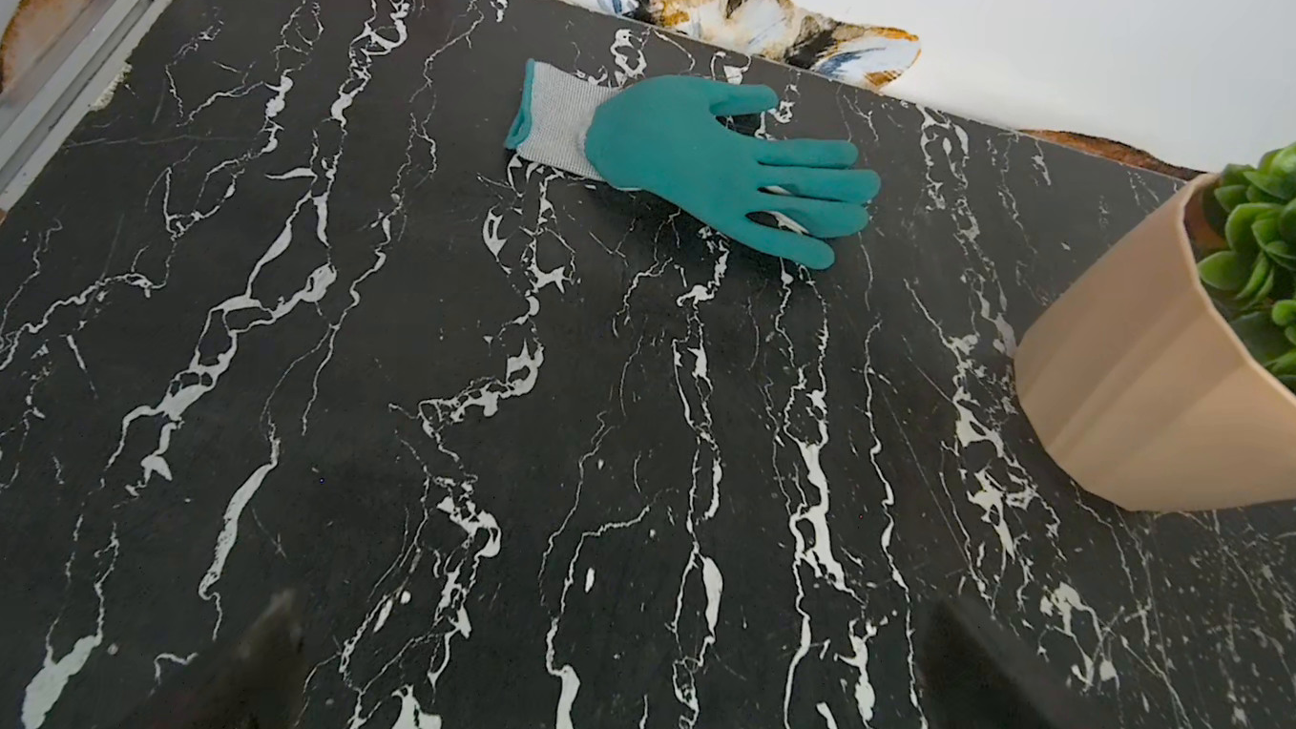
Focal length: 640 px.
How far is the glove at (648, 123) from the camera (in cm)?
37.9
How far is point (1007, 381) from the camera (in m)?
0.37
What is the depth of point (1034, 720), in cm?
7.2
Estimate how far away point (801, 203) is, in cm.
37.7
